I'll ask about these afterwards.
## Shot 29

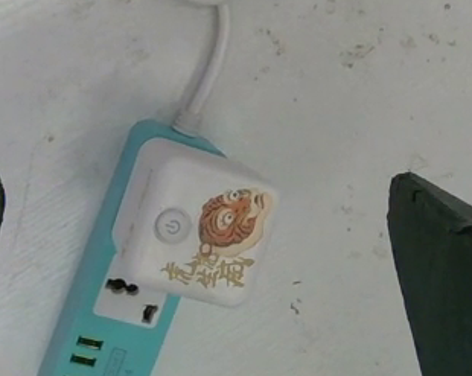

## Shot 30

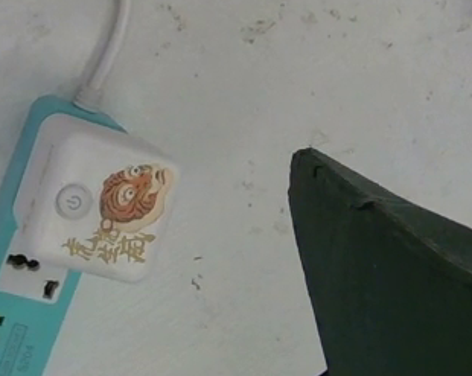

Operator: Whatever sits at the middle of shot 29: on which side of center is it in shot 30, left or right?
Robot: Left
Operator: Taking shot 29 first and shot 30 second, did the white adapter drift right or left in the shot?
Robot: Left
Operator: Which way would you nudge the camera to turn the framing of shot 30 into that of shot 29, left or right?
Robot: Left
